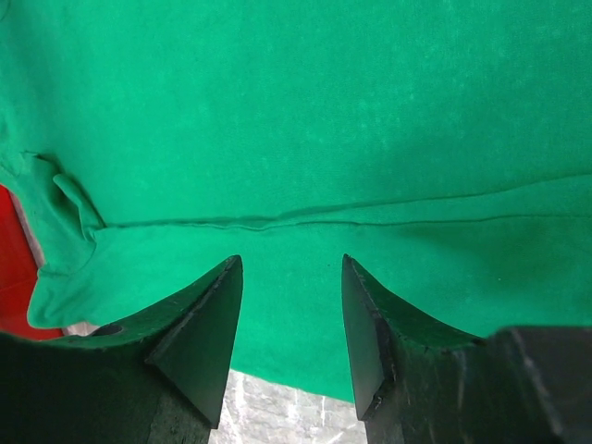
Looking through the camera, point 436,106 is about 14.5 centimetres away.
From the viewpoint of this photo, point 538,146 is 12.9 centimetres away.
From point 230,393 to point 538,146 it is 28.8 centimetres.
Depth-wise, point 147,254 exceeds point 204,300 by 21.1 centimetres.
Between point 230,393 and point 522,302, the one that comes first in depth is point 522,302.
